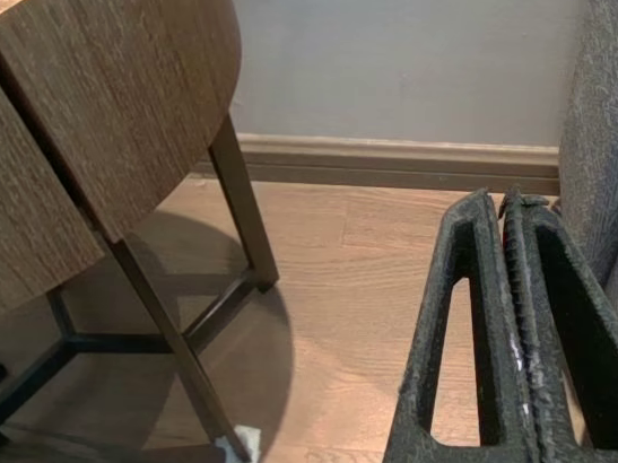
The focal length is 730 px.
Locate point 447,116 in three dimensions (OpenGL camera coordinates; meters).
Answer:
(0.166, 0.135, -0.841)

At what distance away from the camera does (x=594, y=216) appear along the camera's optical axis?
1.814ft

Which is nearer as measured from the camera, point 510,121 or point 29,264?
point 29,264

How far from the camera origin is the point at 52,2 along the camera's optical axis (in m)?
0.316

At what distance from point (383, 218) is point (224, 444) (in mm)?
354

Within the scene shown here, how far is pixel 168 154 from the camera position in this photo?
415 millimetres

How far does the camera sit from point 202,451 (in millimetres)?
779

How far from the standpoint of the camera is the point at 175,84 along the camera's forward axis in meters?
0.397

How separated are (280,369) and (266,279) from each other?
11.0 cm

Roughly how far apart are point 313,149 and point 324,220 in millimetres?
93

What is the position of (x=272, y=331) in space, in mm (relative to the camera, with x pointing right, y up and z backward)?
(-38, -116, -858)

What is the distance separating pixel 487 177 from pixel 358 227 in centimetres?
17.7

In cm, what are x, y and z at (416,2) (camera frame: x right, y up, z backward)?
(11.0, 23.2, -72.4)

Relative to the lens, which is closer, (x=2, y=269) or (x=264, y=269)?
(x=2, y=269)

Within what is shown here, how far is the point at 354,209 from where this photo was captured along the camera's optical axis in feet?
3.129

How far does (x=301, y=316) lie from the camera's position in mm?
863

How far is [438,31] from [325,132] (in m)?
0.217

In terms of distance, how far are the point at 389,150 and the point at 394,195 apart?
76mm

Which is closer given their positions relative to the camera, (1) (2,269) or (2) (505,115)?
(1) (2,269)

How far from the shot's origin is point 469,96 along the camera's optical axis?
0.811 meters

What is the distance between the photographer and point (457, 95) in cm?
81.2
